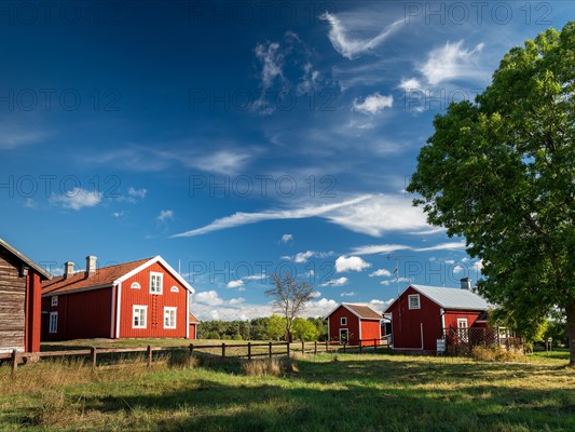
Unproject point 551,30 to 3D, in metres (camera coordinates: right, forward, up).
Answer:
(13.60, 24.08, 9.52)

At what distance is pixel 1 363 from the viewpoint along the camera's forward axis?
23.2 m

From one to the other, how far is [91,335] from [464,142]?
33.7 metres

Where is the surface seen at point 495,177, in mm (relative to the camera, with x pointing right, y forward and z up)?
(9966, 22447, 1832)

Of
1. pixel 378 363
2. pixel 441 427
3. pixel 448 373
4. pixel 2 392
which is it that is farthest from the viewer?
pixel 378 363

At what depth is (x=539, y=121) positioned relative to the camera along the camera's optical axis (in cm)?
2310

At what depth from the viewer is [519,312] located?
22.3m

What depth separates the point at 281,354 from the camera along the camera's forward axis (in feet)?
92.5

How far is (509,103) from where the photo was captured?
23679mm

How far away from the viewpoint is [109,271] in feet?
143

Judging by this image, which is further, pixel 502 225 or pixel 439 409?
pixel 502 225

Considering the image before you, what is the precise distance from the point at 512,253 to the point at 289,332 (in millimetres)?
42826

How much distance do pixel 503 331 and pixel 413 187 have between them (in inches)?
719

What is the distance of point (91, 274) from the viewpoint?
4475 cm

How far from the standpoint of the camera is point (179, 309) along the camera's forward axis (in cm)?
4397

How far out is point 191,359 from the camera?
2074cm

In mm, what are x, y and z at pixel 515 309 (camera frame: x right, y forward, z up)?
(10986, 22619, -4505)

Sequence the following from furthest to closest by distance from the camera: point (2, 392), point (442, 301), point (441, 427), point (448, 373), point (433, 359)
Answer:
point (442, 301), point (433, 359), point (448, 373), point (2, 392), point (441, 427)

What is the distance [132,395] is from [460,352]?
2814 cm

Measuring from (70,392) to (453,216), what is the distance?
762 inches

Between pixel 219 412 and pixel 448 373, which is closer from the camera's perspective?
pixel 219 412

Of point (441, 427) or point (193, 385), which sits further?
point (193, 385)

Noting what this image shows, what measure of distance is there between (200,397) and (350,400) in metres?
4.23
